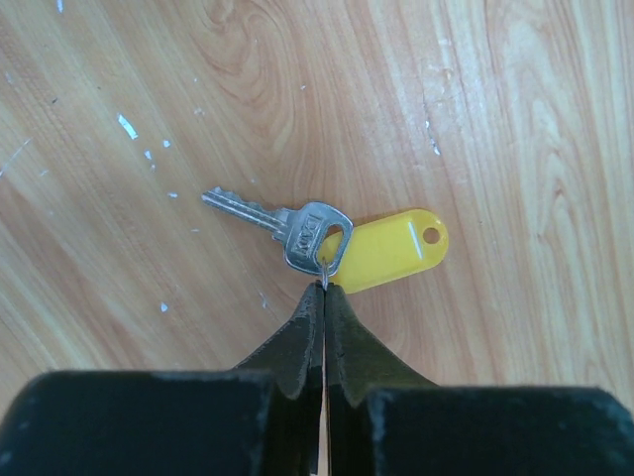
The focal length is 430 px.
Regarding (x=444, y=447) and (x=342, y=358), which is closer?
(x=444, y=447)

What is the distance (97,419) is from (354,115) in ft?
0.413

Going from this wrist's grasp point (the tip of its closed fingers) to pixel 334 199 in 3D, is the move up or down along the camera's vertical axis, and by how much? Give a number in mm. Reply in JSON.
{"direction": "up", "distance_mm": 32}

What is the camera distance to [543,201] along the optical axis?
0.505 ft

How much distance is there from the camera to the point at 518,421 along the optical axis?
32 mm

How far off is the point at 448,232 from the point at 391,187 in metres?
0.028

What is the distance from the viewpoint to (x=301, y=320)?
10.8 centimetres

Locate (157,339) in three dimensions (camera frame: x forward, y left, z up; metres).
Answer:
(0.178, 0.066, -0.042)

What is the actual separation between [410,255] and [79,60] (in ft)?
0.416

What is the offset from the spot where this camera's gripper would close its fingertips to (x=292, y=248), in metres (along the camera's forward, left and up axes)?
(0.007, 0.012, 0.015)

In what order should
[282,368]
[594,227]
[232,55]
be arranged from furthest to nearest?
[594,227] → [232,55] → [282,368]

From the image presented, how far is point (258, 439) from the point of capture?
0.102ft

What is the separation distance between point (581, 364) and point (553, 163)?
0.314 feet

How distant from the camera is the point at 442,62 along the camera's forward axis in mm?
135

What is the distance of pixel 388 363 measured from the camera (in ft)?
0.271

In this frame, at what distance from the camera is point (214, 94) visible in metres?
0.140

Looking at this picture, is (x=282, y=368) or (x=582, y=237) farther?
(x=582, y=237)

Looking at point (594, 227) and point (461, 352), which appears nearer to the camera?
point (594, 227)

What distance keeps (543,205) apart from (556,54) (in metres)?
0.052

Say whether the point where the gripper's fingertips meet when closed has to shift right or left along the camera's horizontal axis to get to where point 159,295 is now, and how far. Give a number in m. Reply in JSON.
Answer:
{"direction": "left", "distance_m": 0.064}

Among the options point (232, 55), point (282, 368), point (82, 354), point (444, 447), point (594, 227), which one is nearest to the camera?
point (444, 447)

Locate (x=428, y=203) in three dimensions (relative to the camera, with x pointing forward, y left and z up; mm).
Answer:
(154, -40, 12)

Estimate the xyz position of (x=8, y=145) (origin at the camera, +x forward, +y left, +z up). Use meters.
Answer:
(0.146, 0.104, 0.031)

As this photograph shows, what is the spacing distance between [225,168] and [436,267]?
0.087 m

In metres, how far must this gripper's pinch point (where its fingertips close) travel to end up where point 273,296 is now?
0.029

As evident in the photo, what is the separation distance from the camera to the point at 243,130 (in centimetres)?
14.4

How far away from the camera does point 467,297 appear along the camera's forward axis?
0.170 meters
